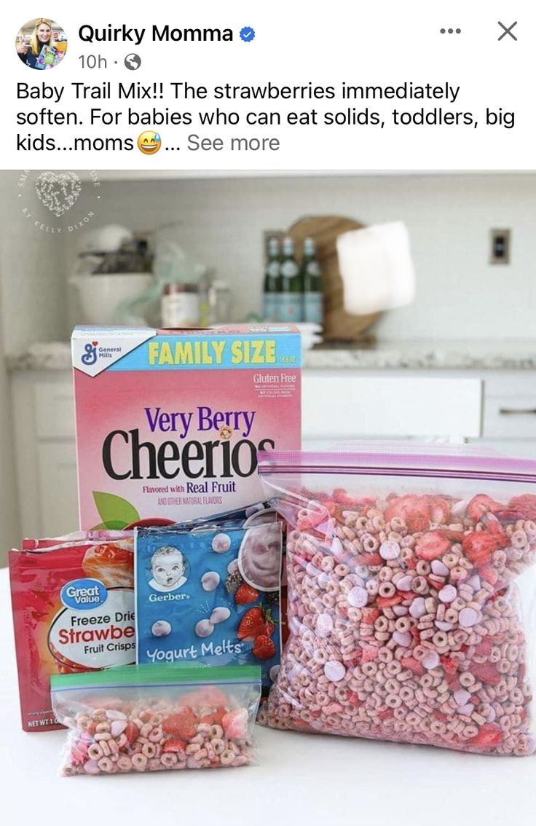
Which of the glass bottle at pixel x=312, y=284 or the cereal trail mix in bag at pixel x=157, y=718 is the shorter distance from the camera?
The cereal trail mix in bag
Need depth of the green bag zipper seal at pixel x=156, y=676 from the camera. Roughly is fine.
103 cm
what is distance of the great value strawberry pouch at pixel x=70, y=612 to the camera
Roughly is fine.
106 cm
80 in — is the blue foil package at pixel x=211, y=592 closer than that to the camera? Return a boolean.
True
